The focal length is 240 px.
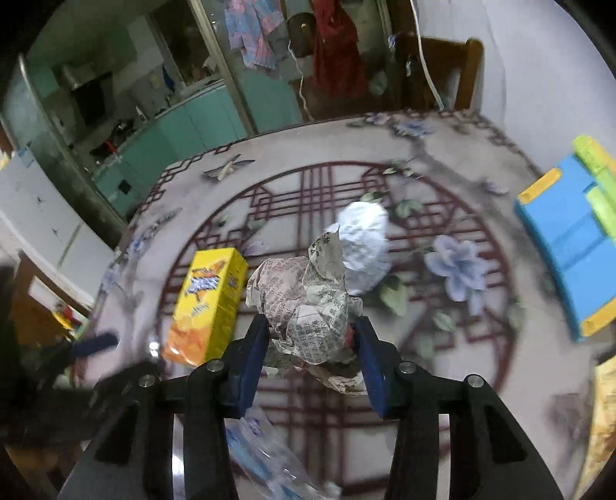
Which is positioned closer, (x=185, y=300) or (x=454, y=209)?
(x=185, y=300)

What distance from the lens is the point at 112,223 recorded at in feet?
4.47

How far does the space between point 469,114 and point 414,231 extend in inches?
17.39

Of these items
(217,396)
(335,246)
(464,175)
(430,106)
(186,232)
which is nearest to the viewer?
(217,396)

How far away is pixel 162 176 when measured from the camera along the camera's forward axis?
0.54 meters

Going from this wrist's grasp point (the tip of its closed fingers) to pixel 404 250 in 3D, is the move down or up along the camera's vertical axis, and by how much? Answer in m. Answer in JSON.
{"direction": "up", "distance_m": 0.046}

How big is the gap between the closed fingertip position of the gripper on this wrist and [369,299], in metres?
0.10

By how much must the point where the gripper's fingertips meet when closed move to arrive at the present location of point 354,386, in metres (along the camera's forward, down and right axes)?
(0.006, 0.045, 0.028)

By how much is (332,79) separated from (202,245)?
0.79 m

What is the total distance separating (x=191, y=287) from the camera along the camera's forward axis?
22.9 centimetres

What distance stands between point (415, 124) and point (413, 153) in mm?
134

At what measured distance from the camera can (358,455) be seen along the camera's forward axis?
139 mm

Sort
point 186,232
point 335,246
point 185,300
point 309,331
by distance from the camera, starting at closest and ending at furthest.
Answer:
1. point 309,331
2. point 335,246
3. point 185,300
4. point 186,232

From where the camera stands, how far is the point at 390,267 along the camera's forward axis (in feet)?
0.76

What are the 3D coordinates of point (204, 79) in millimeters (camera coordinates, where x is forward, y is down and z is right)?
(2005, -2138, -1242)

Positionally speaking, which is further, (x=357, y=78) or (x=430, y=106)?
(x=357, y=78)

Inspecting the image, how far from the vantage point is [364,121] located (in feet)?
1.45

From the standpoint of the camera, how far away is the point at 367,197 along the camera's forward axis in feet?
0.98

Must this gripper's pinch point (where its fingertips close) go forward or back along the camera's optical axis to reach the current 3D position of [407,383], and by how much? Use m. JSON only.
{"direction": "back", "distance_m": 0.063}

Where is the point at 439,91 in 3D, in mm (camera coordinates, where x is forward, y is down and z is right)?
(492, -502, 388)

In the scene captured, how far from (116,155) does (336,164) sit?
6.296 feet

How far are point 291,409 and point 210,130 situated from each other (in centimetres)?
272.8

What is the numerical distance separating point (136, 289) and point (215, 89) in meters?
2.38

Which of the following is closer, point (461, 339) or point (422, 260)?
point (461, 339)

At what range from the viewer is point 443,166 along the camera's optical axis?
1.001 ft

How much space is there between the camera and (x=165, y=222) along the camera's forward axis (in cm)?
39.4

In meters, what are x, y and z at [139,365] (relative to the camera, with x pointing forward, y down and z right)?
(0.226, 0.137, -0.218)
